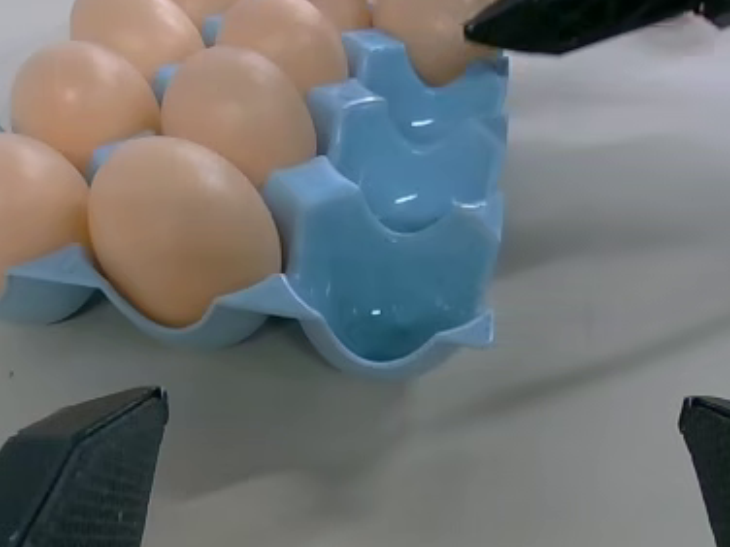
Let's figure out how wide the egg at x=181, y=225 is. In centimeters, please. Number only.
3.7

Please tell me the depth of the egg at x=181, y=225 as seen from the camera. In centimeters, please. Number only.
16.1

